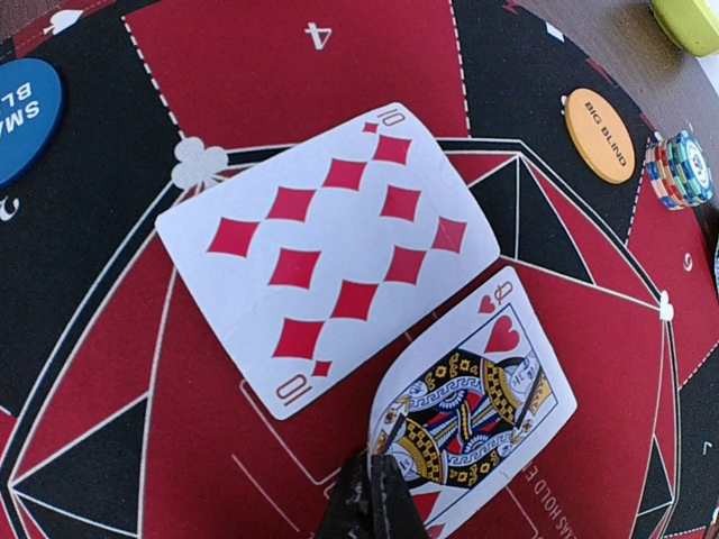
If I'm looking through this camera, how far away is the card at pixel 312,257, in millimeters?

~98 mm

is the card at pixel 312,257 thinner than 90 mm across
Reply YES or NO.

YES

